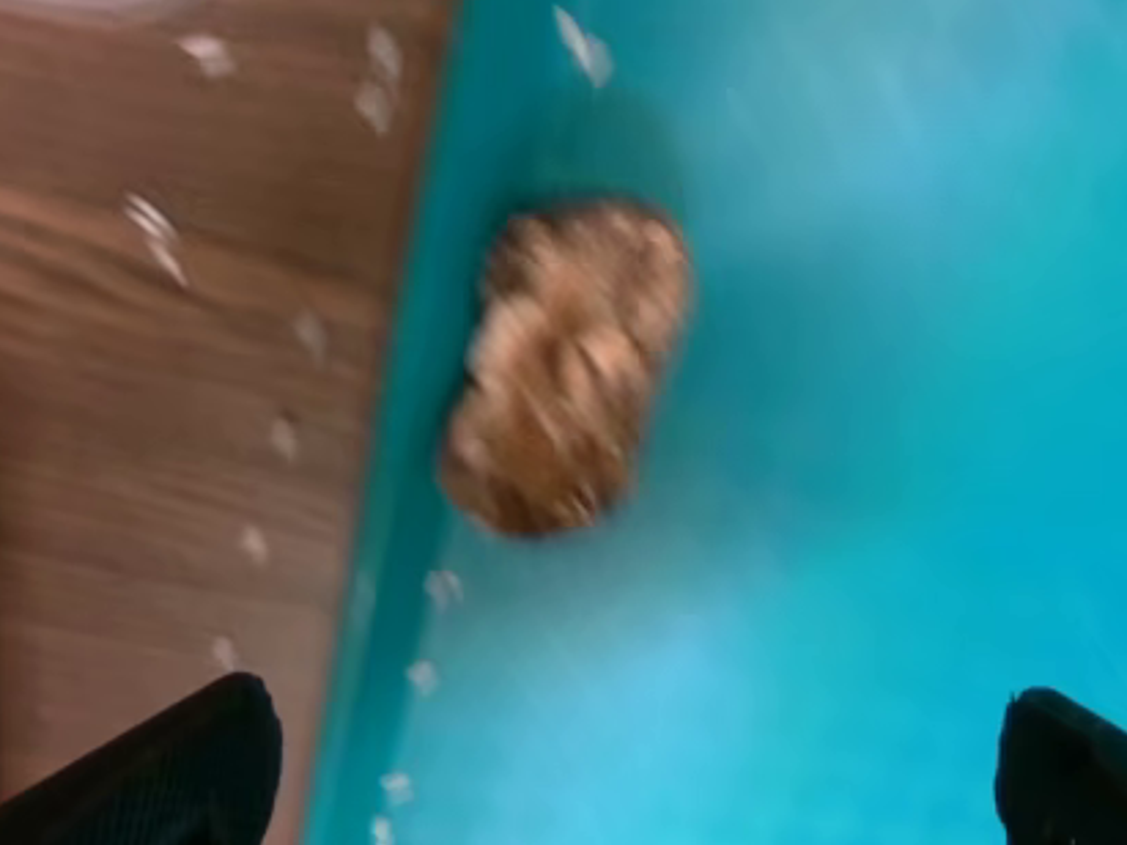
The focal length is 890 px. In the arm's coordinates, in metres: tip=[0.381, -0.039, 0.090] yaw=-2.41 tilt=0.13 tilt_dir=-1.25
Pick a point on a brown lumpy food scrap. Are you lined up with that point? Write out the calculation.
Brown lumpy food scrap: at (560, 363)
Going straight down, the gripper lands at: (617, 456)
Error right in the picture: about -0.010 m
Error up in the picture: about 0.019 m
Picture right, in the arm's axes = (cos(yaw), sin(yaw)) = (cos(-2.41), sin(-2.41)) = (-0.744, -0.668)
Picture up, in the arm's axes = (-sin(yaw), cos(yaw)) = (0.668, -0.744)
Move = error right * picture right + error up * picture up = -0.010 * (-0.744, -0.668) + 0.019 * (0.668, -0.744) = (0.020, -0.007) m
New position = tip + move = (0.381, -0.039) + (0.020, -0.007) = (0.401, -0.046) m
Length of the move = sqrt(0.020^2 + (-0.007)^2) = 0.021 m
Lined up (within 0.02 m)? 0.021 >= 0.02, so no
